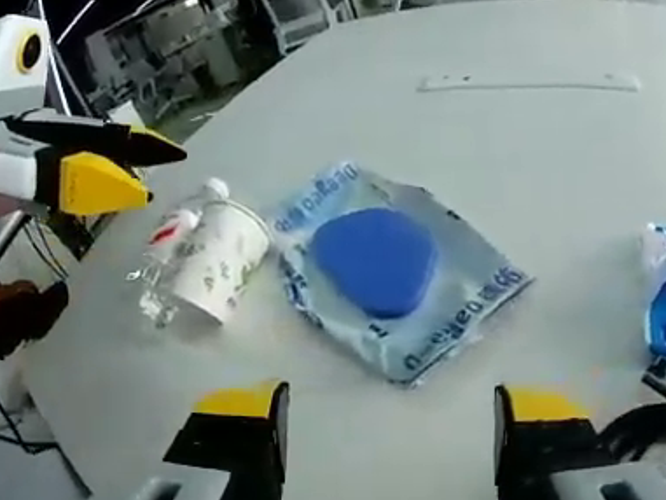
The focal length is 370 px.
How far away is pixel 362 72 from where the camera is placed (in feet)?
1.895

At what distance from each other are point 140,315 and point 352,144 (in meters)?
0.296

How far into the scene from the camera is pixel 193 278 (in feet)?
0.832

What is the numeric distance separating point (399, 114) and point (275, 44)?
2.734 m

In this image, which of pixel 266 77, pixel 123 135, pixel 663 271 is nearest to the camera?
pixel 663 271

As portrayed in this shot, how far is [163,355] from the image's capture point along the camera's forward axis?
0.944 ft

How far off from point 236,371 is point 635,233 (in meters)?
0.302

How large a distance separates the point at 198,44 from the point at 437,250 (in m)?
4.501

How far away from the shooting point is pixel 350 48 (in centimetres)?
72.1

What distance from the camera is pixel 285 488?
0.179 metres

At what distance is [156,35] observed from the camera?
4135 mm

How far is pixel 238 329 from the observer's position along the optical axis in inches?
10.90

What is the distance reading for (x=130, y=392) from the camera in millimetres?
271

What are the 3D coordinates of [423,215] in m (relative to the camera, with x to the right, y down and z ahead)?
(0.068, -0.025, 0.270)

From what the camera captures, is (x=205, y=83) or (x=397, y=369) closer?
(x=397, y=369)

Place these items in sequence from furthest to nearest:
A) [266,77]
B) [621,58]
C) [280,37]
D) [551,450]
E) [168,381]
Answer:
[280,37]
[266,77]
[621,58]
[168,381]
[551,450]

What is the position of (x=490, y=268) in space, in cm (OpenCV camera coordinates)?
(9.8, 1.2, 21.7)

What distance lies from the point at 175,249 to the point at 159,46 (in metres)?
5.360

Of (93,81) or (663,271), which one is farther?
(93,81)

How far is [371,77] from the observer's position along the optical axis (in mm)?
541

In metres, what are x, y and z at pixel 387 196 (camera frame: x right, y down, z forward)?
(0.045, -0.044, 0.301)

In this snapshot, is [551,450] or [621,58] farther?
[621,58]
